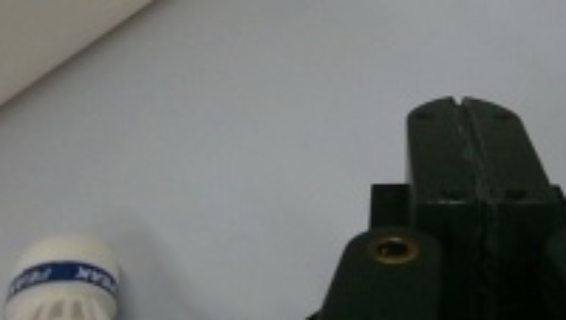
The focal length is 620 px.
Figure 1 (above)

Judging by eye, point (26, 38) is two hundred nine millimetres from the camera.
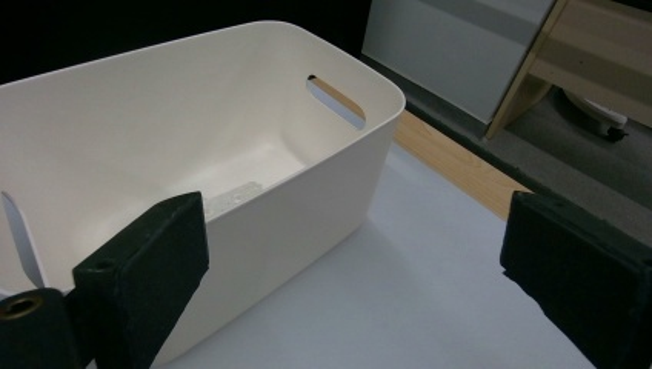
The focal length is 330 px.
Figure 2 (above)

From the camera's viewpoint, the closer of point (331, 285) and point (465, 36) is point (331, 285).
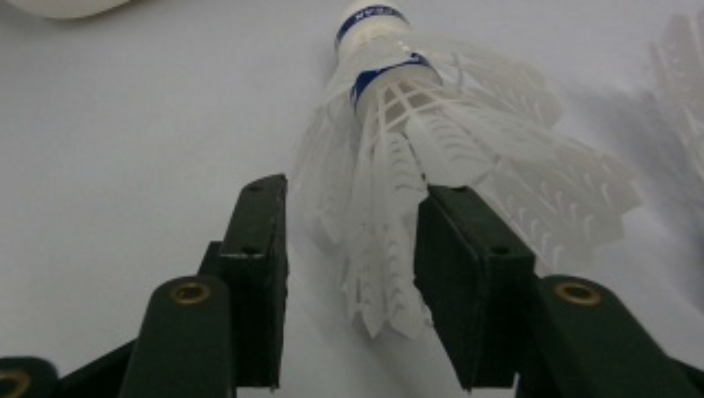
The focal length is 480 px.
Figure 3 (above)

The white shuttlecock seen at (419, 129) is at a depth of one hundred five millimetres.
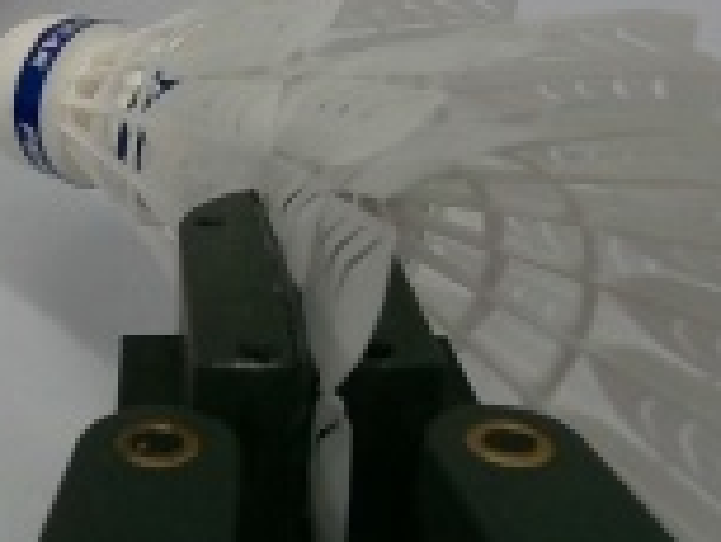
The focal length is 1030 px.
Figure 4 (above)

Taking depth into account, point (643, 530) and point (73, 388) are one hundred nineteen millimetres apart.
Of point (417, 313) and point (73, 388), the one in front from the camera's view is point (417, 313).
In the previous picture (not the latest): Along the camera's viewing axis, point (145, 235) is one hundred thirty-five millimetres out.
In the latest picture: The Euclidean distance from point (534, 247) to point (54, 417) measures eighty-two millimetres.
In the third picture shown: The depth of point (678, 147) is one hundred sixty-two millimetres.
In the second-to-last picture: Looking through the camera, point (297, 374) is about one hundred twenty millimetres away.
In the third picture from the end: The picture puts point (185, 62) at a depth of two hundred eighty-seven millimetres.
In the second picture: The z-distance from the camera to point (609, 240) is sixty-six millimetres.
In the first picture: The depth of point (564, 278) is sixty-four millimetres.
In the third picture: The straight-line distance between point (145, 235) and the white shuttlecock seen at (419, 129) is eighty-four millimetres.
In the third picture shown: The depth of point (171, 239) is one hundred thirty-four millimetres.
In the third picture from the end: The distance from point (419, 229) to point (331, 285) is one hundred thirteen millimetres.
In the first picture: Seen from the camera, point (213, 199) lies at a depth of one hundred ninety-nine millimetres.
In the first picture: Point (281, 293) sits one hundred eighty millimetres from the camera.
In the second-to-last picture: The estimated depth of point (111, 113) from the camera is one hundred fifty-five millimetres.
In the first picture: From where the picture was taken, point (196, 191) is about two hundred one millimetres away.
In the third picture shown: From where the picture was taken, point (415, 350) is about one hundred twenty-four millimetres away.
